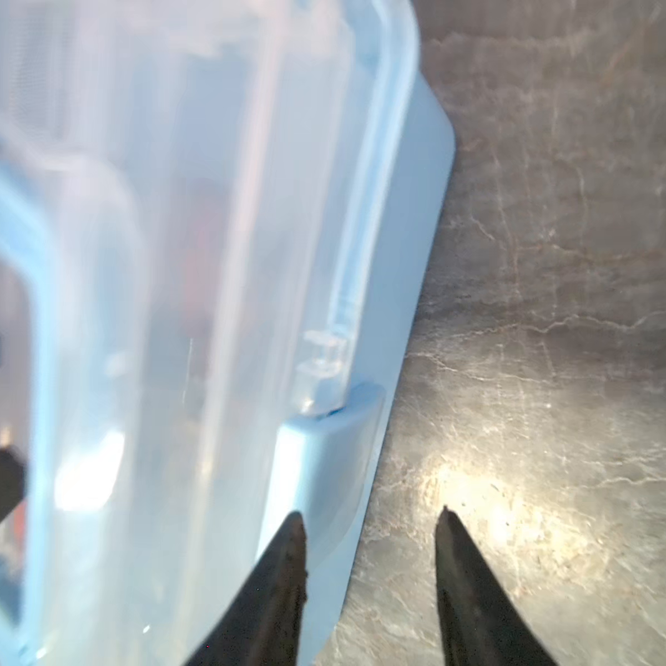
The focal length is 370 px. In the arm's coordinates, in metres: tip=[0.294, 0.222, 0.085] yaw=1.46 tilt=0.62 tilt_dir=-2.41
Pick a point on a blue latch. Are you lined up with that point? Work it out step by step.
Blue latch: pixel (327, 455)
Spot straight below the gripper: (453, 438)
Offset right in the image ≈ -0.013 m
Offset up in the image ≈ 0.017 m, ignoring height (the point only appears below the landing spot because of the viewpoint)
Image right, in the arm's axes = (cos(yaw), sin(yaw)) = (cos(1.46), sin(1.46)) = (0.111, 0.994)
Image up, in the arm's axes = (-sin(yaw), cos(yaw)) = (-0.994, 0.111)
Move = offset right · image right + offset up · image up = -0.013 · (0.111, 0.994) + 0.017 · (-0.994, 0.111) = (-0.018, -0.011) m
New position = tip + move = (0.294, 0.222) + (-0.018, -0.011) = (0.276, 0.211) m
Length of the move = √((-0.018)² + (-0.011)²) = 0.021 m
Lined up (within 0.02 m)? 0.021 ≥ 0.02, so no
